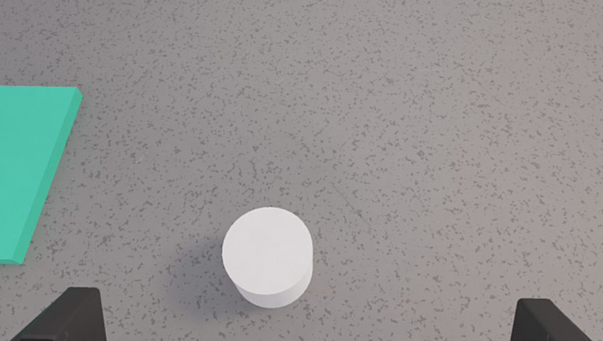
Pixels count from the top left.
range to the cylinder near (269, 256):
141mm
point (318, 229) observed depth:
168mm
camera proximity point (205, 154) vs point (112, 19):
point (205, 154)
